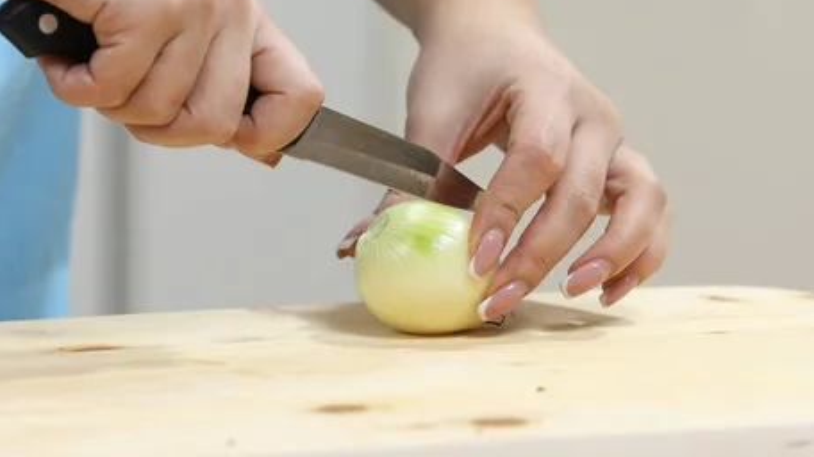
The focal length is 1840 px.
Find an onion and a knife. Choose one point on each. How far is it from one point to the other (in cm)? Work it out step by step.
Onion: pixel (420, 270), depth ~ 82.1 cm
Knife: pixel (315, 138), depth ~ 81.6 cm
Gap across the image ~ 7.5 cm
Depth gap = 82.1 - 81.6 = 0.5 cm
Distance = sqrt(gap across the image**2 + depth gap**2) = sqrt(7.5**2 + 0.5**2) = 7.5 cm
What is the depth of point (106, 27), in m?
0.697
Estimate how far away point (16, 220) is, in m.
0.910
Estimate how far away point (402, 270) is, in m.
0.825
